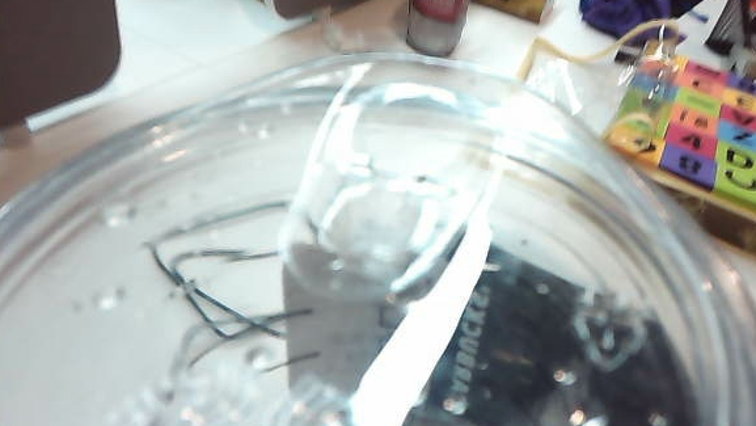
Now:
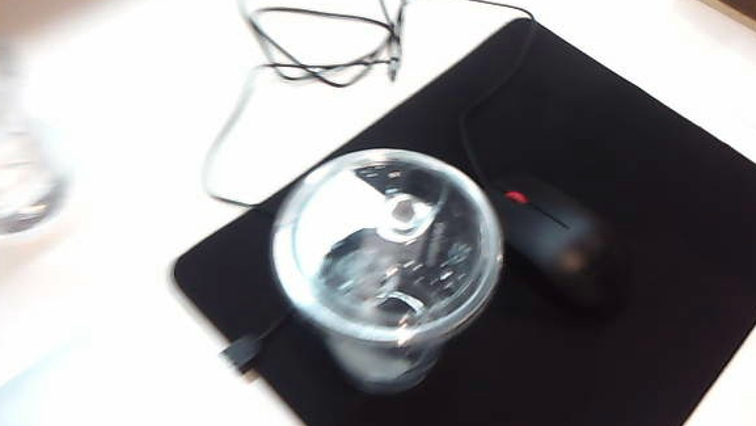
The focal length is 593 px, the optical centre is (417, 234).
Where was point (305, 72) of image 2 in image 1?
[244, 325]
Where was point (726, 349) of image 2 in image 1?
out of view
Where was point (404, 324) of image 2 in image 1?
out of view
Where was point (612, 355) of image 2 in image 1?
out of view
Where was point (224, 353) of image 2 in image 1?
out of view
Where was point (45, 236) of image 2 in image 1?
out of view
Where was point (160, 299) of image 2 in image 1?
out of view
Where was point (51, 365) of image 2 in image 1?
out of view
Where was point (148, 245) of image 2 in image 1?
out of view
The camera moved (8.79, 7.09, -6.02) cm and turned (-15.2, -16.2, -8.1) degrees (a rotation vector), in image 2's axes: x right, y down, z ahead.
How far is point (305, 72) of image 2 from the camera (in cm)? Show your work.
In image 1: (244, 325)
Lens distortion: small
Corrected for the turn = (244, 325) rotated by (15.2, 16.2, 8.1) degrees = (417, 153)
Disparity in x = 417 − 305 = 112 px
Pixels from centre = 417 − 417 = 0 px
Depth = (focal length × move right − pixels from centre × move ahead) / disparity = (593 × 8.79 − 0 × (-6.02)) / 112 = (5212.47 − 0) / 112 = 5212.47 / 112 = 46.5 cm
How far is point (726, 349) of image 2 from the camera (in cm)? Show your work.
In image 1: out of view, so can't triangulate
Depth ≈ 37.0 cm
